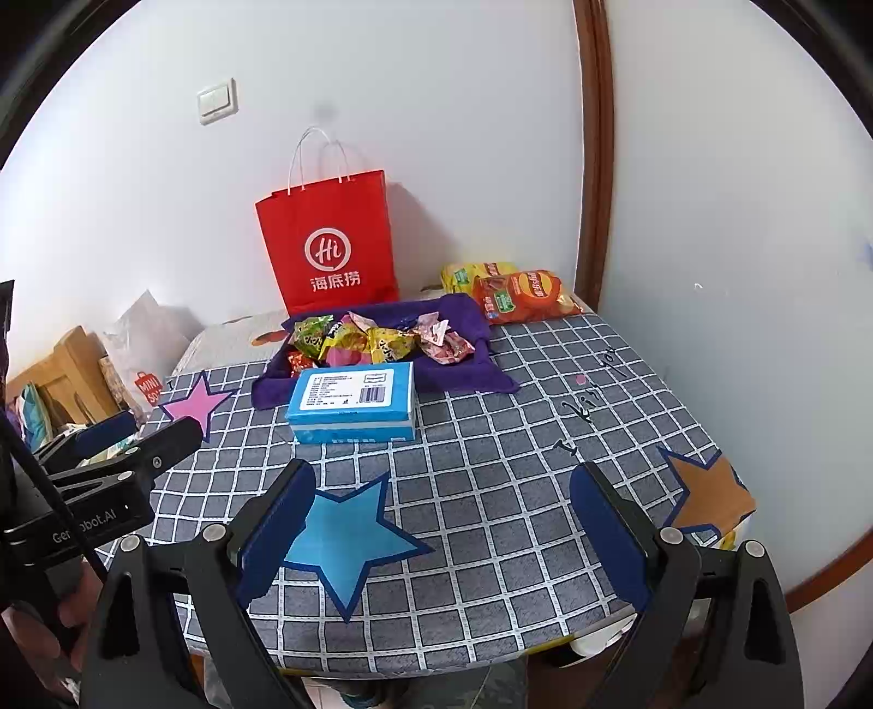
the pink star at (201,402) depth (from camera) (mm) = 479
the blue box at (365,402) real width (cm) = 9.7
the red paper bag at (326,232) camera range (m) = 0.527
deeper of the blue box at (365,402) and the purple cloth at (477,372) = purple cloth
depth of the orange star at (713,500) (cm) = 28.5
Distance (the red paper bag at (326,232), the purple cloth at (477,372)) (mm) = 358
